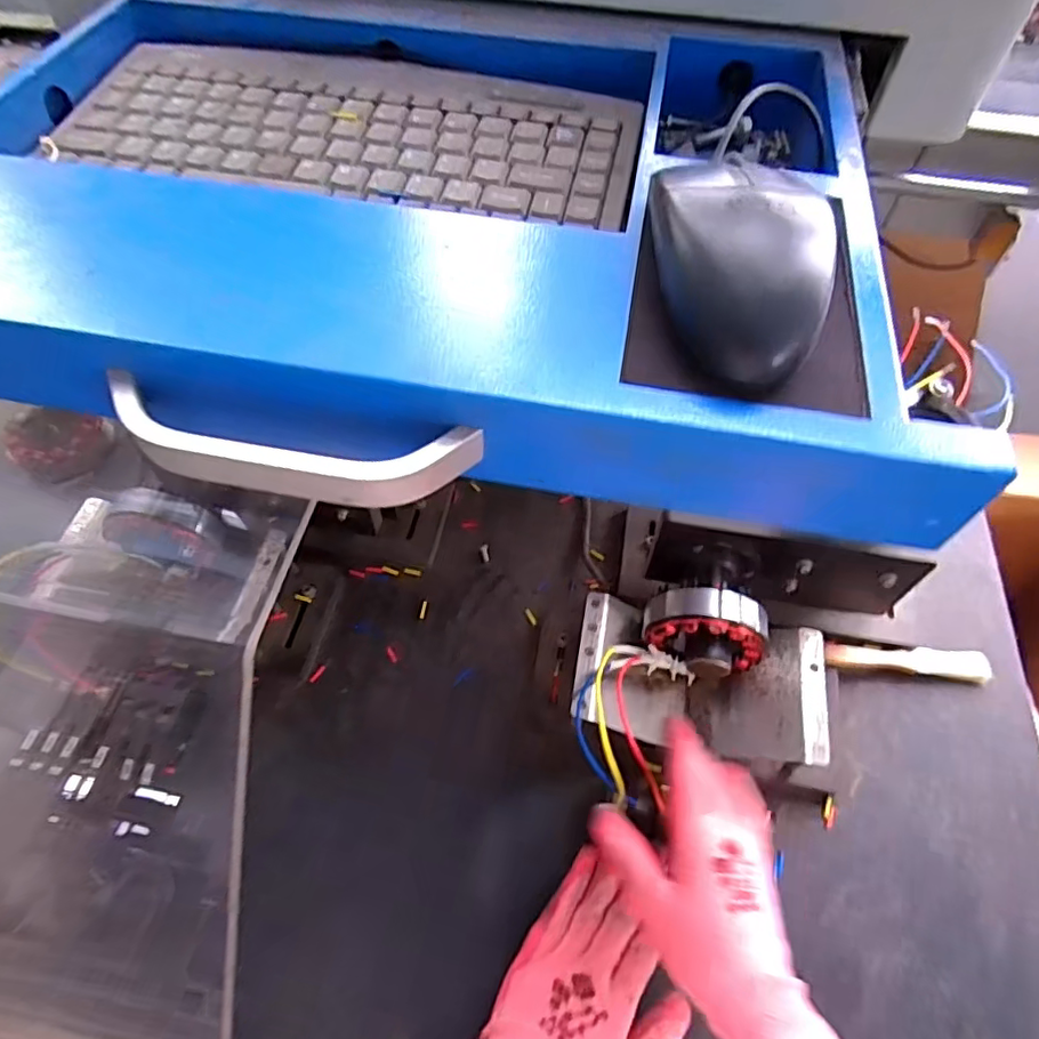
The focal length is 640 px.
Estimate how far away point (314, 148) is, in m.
0.326
